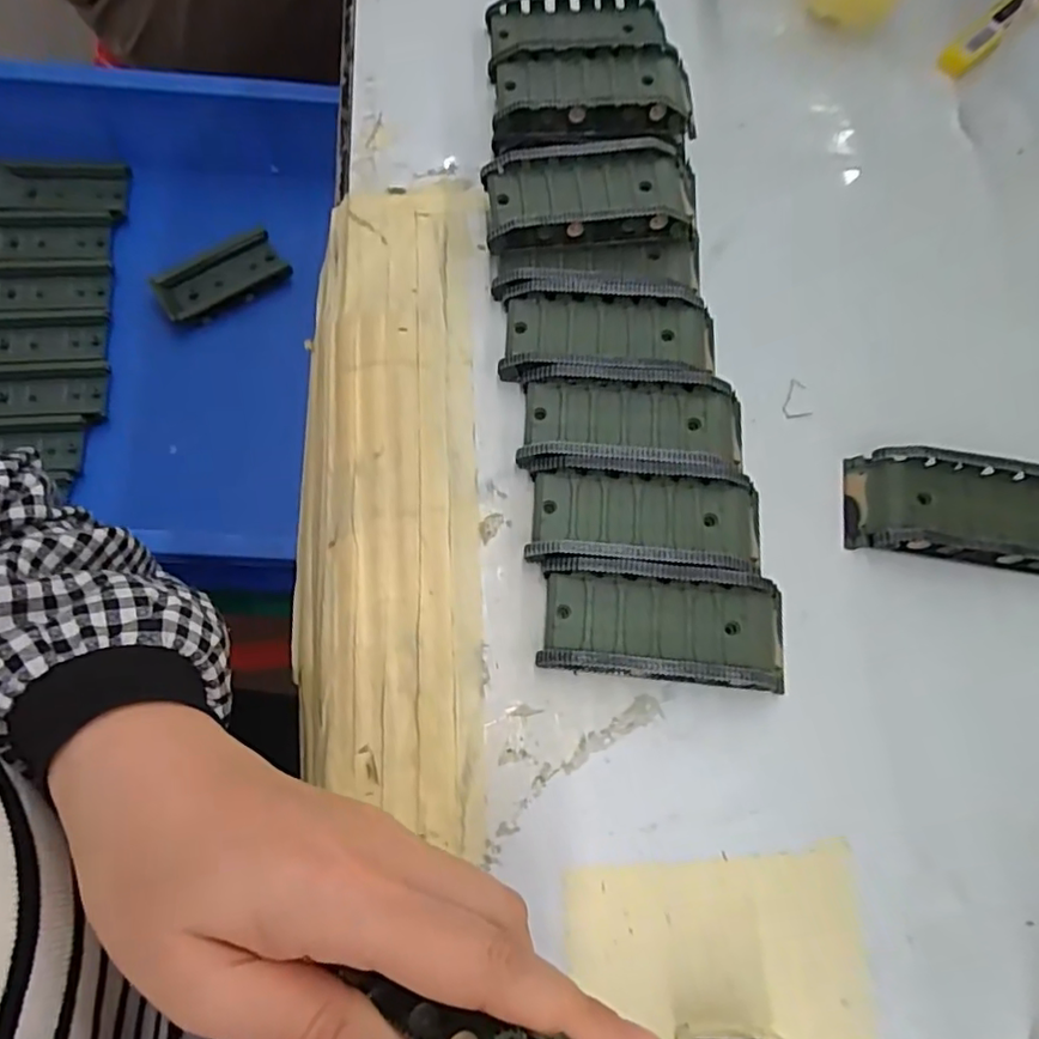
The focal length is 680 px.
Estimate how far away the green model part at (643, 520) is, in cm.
28.0
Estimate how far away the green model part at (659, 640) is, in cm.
26.8
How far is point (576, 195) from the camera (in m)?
0.30
